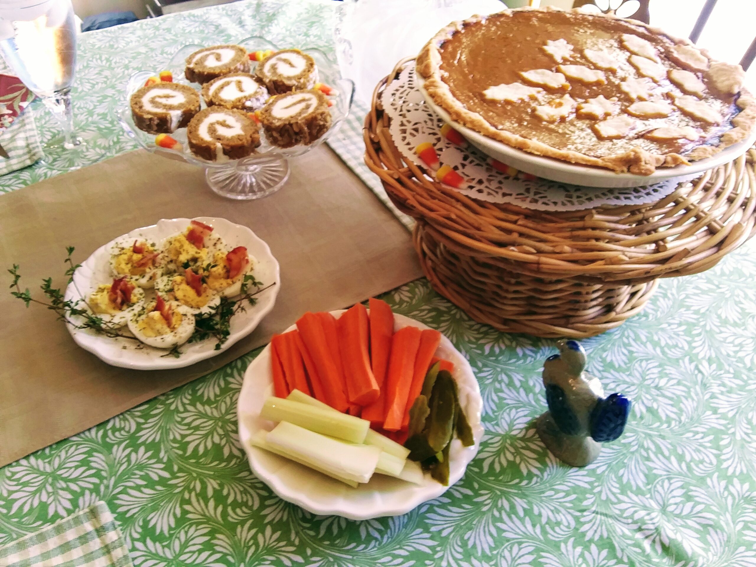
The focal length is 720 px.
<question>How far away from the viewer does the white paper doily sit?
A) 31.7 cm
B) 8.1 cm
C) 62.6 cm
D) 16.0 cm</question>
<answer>C) 62.6 cm</answer>
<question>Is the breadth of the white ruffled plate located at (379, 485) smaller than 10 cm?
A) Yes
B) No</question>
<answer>B) No</answer>
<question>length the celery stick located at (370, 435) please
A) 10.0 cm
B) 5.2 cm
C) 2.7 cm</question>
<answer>A) 10.0 cm</answer>
